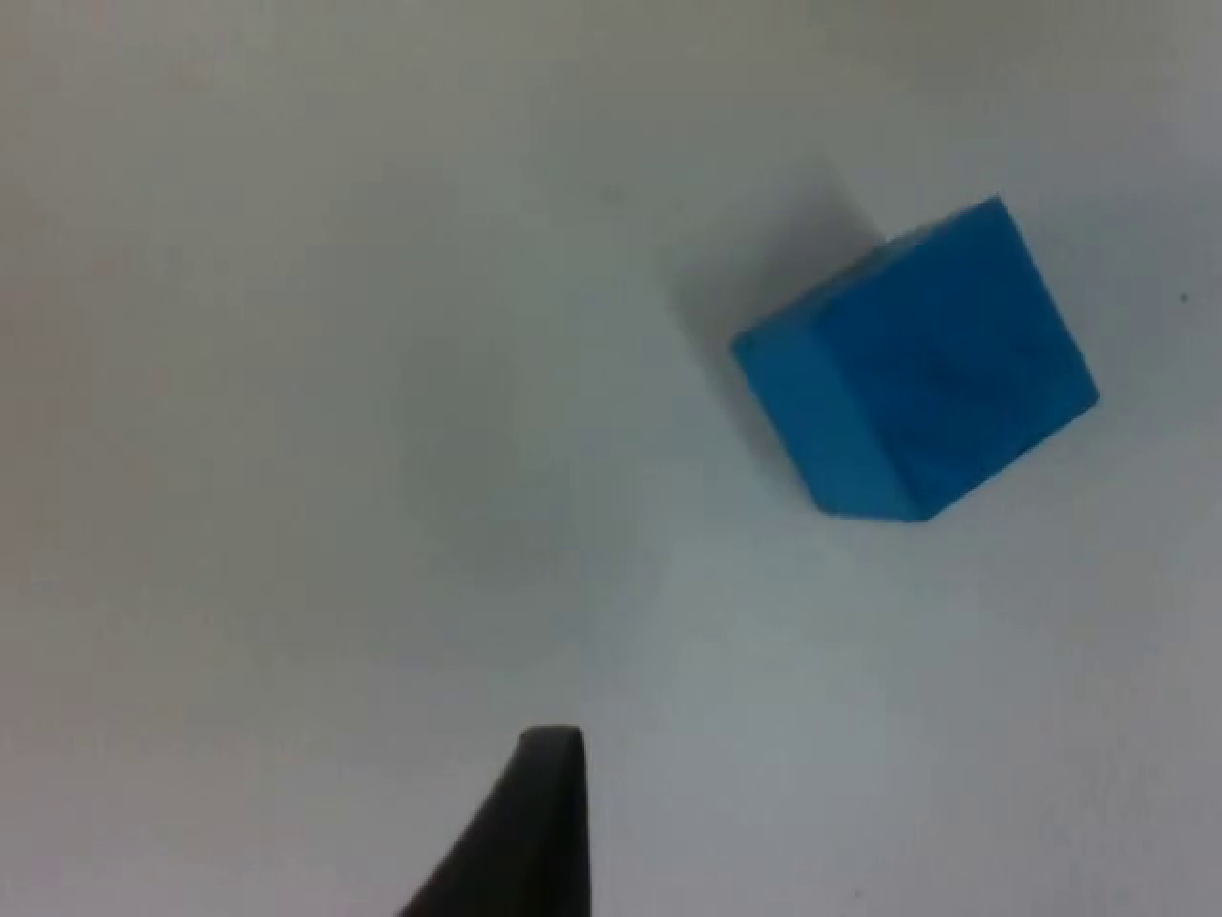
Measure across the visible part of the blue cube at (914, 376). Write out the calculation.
Physical span ≈ 6.6 cm
Opposite edges: (785, 448), (1051, 301)
Span in pixels = √((1051 - 785)² + (448 - 301)²) = 304 px
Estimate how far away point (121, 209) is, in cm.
24.7
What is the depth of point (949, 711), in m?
0.289
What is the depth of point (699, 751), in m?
0.269
